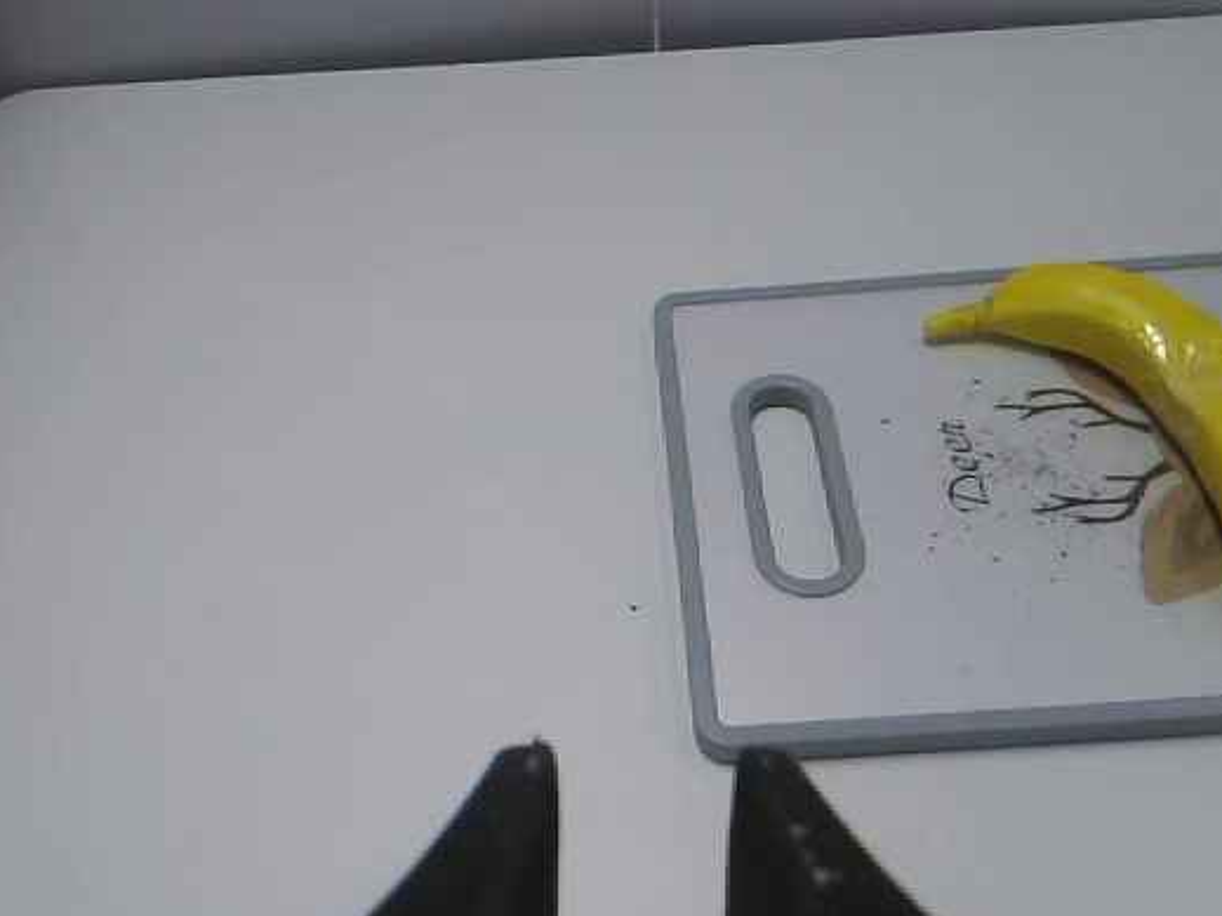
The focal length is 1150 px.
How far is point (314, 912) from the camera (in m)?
0.34
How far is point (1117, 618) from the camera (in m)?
0.39
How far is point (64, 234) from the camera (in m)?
0.56
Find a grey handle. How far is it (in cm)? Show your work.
Pixel: (775, 389)
Opposite edges: (745, 496), (847, 476)
Span in the image = √((847 − 745)² + (496 − 476)²) = 104 px
Actual span ≈ 3.9 cm
Distance = focal length × actual span / span in the image = 1150 × 3.9 / 104 = 43.1 cm
